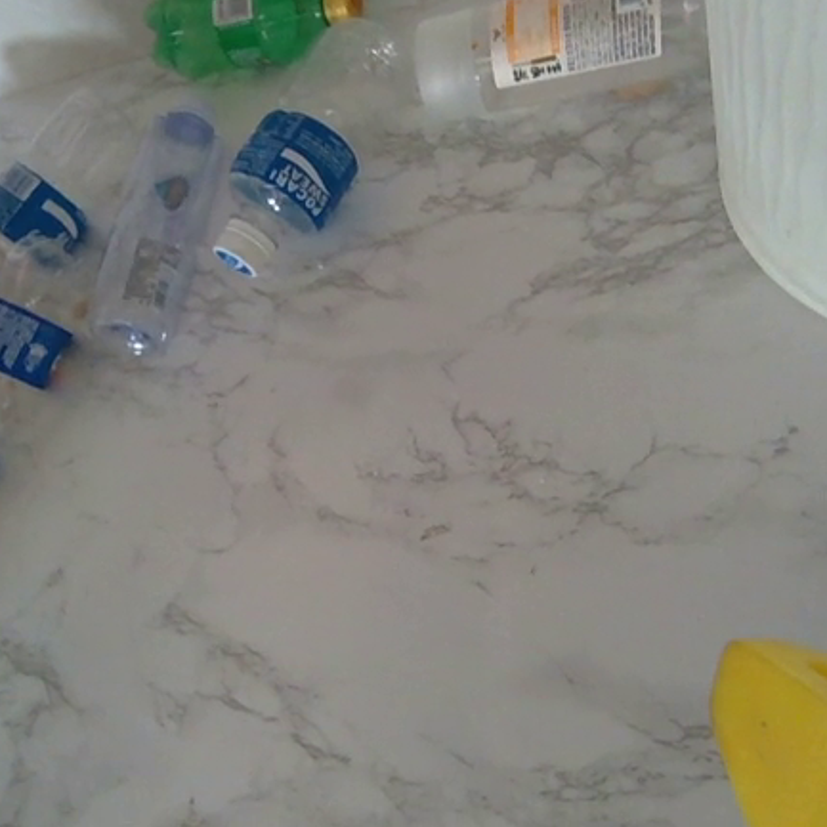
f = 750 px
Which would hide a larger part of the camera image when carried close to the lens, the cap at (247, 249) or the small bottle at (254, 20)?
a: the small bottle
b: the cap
a
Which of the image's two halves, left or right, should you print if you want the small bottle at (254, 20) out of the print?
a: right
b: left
a
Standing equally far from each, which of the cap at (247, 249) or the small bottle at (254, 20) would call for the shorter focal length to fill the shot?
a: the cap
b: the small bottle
b
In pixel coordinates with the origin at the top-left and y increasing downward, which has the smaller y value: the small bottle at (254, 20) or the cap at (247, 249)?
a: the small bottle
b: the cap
a
